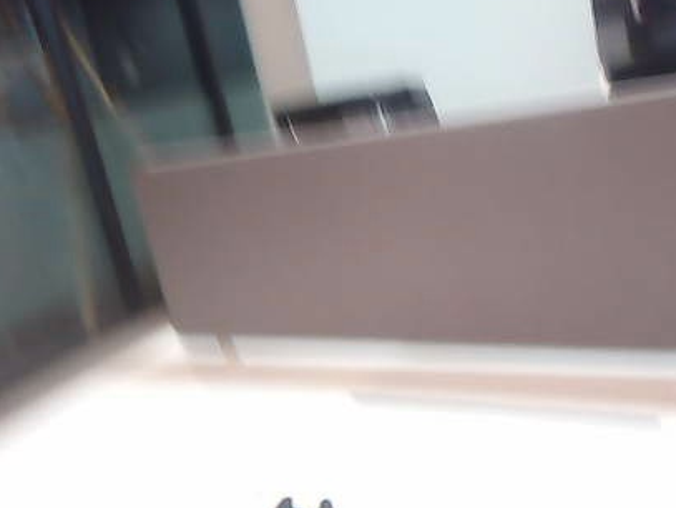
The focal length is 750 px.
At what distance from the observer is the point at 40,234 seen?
139.64 inches

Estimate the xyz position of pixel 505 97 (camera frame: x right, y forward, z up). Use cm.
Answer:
(54.7, 242.7, 51.2)

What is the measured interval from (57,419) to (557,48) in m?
1.960

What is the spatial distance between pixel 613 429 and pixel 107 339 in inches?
128.06

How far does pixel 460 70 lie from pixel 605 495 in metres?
1.841

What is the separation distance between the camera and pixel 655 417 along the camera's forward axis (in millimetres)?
810

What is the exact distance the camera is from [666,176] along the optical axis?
0.793 meters

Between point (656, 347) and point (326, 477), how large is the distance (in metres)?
0.410

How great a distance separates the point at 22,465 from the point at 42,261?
2.693 m

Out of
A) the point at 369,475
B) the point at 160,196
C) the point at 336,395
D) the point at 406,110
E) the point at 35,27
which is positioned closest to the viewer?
the point at 369,475

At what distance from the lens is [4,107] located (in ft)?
11.261

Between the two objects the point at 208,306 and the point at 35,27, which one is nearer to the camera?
the point at 208,306

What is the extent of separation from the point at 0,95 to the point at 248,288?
2.748m

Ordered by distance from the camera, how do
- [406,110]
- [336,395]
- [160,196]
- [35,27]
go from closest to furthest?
[336,395] → [160,196] → [406,110] → [35,27]

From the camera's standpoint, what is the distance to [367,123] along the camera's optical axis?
140.2 cm

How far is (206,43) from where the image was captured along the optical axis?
4.165 m

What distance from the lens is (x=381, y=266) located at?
1014mm

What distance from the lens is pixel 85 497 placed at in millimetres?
918

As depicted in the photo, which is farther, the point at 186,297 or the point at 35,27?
the point at 35,27

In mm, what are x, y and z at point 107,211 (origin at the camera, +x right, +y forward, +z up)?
(-1130, 3777, 209)

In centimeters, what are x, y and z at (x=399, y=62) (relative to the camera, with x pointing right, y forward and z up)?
(18.7, 227.5, 58.3)

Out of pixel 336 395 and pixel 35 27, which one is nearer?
pixel 336 395

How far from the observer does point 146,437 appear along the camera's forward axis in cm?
103.6
